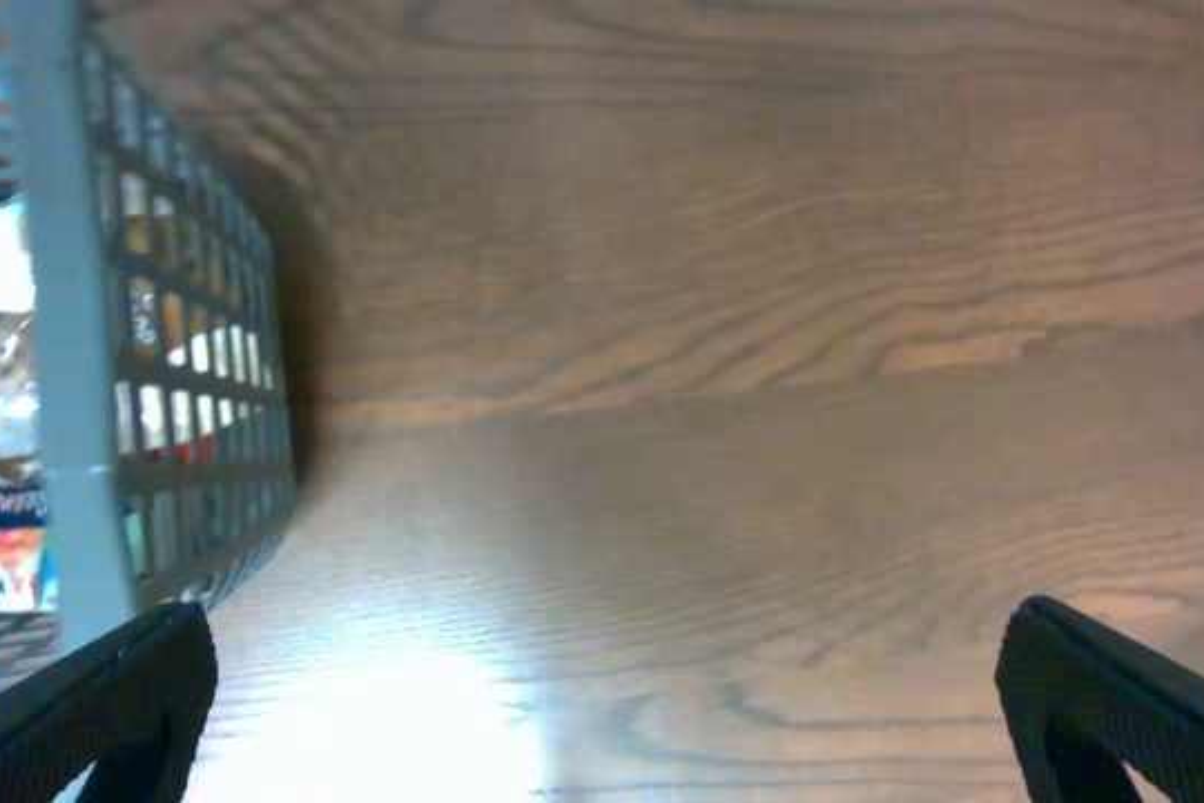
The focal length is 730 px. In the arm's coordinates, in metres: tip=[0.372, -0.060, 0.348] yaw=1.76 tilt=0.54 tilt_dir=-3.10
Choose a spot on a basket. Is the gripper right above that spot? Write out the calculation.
Basket: at (34, 119)
Spot straight below the gripper: (563, 511)
Error right in the image ≈ -0.135 m
Error up in the image ≈ 0.109 m
Image right, in the arm's axes = (cos(yaw), sin(yaw)) = (cos(1.76), sin(1.76)) = (-0.188, 0.982)
Image up, in the arm's axes = (-sin(yaw), cos(yaw)) = (-0.982, -0.188)
Move = error right * image right + error up * image up = -0.135 * (-0.188, 0.982) + 0.109 * (-0.982, -0.188) = (-0.082, -0.153) m
Target = tip + move = (0.372, -0.060) + (-0.082, -0.153) = (0.290, -0.213) m
Distance to move = sqrt((-0.082)^2 + (-0.153)^2) = 0.174 m
Lined up (within 0.02 m)? 0.174 >= 0.02, so no
